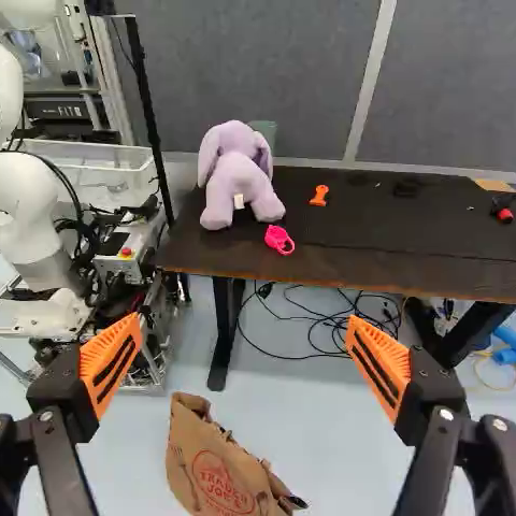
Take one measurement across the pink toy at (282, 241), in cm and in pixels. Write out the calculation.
True size: about 7.6 cm
Endpoints: (266, 231), (294, 249)
Size in the image = sqrt((294 - 266)^2 + (249 - 231)^2) = 33 px
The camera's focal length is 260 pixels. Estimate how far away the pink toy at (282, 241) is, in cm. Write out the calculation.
Distance = focal length * true size / size in the image = 260 * 7.6 / 33 = 59.9 cm
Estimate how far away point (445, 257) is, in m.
0.581
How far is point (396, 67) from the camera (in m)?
0.799
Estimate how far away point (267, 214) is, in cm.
63.5
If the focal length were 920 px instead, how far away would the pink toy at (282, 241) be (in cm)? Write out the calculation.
Distance = focal length * true size / size in the image = 920 * 7.6 / 33 = 211.9 cm
